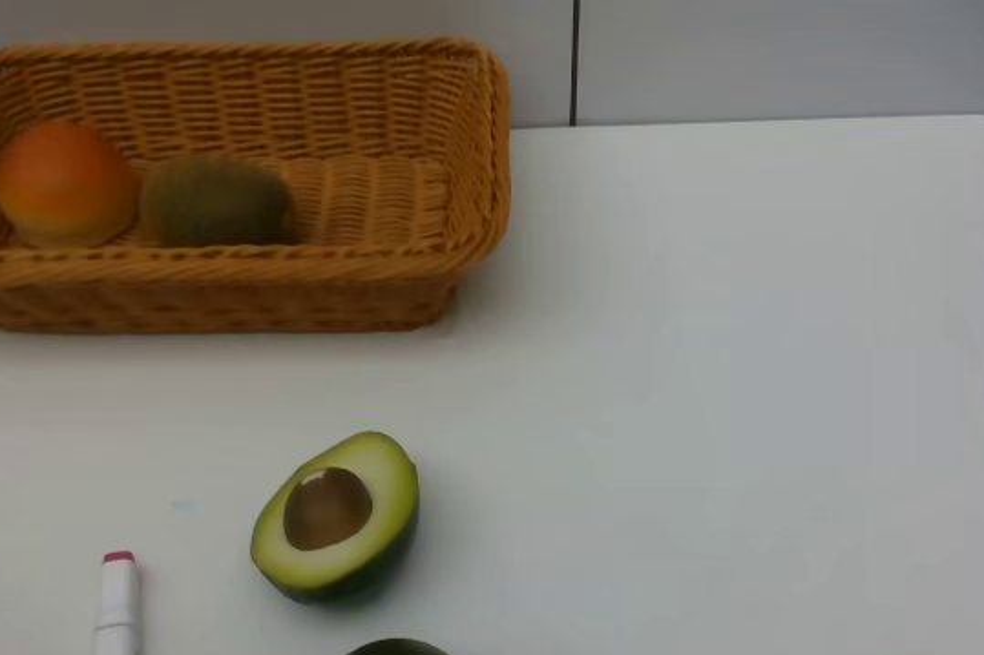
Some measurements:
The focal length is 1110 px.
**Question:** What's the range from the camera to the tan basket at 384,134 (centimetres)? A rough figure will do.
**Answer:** Approximately 65cm.

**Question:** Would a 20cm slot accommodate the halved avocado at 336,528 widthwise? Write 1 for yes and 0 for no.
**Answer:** 1

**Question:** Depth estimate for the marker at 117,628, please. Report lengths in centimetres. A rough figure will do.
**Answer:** Approximately 44cm.

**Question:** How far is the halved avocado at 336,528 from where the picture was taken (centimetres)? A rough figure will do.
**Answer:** Approximately 43cm.

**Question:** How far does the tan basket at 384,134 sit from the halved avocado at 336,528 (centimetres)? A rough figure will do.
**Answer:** Approximately 30cm.

